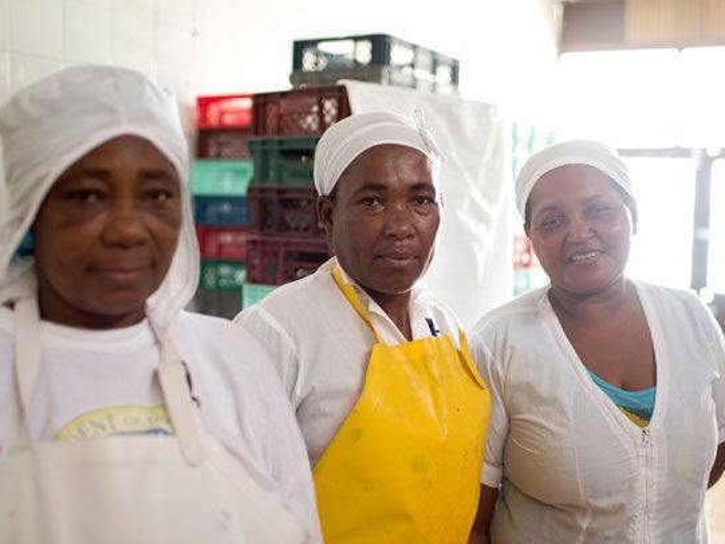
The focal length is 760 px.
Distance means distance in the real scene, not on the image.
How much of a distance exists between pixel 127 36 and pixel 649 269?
460cm

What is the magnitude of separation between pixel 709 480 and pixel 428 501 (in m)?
0.79

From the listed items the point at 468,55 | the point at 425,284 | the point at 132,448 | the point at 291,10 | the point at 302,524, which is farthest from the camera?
the point at 468,55

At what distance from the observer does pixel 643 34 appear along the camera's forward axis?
20.3ft

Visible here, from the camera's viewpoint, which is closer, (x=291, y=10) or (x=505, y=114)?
(x=505, y=114)

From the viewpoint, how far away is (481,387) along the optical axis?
1.48m

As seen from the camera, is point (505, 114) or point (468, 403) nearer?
point (468, 403)

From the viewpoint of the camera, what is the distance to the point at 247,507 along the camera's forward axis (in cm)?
94

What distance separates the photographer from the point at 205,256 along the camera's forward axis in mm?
3508

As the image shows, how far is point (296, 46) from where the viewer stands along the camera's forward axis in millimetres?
3212

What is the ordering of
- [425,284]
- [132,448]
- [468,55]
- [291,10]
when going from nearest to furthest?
[132,448] → [425,284] → [291,10] → [468,55]

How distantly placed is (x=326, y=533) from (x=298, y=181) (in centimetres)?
186

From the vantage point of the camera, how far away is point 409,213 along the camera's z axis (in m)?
1.37

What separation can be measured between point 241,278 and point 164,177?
99.9 inches

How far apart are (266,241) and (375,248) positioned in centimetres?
172

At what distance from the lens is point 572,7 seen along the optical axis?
6625 millimetres

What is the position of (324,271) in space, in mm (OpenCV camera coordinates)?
(-71, -1, 1460)

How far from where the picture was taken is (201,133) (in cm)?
352

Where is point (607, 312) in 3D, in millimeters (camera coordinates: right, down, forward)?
(521, 87, 1605)

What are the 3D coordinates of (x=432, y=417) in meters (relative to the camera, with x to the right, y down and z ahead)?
(0.12, 0.25, 1.32)

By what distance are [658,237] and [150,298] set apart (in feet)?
18.9

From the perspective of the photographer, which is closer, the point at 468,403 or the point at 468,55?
the point at 468,403

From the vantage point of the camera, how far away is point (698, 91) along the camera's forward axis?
19.5ft
